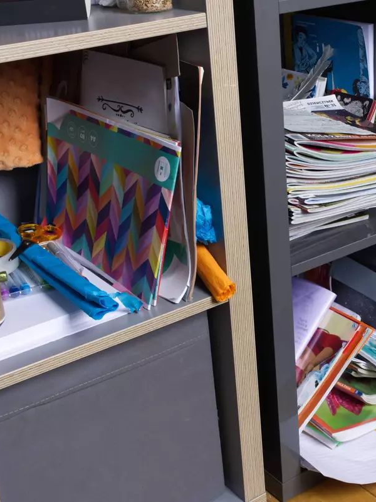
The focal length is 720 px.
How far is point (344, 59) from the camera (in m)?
1.280
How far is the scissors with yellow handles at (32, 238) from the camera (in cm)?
108.7
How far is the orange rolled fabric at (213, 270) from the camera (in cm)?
96.2
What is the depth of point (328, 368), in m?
1.239
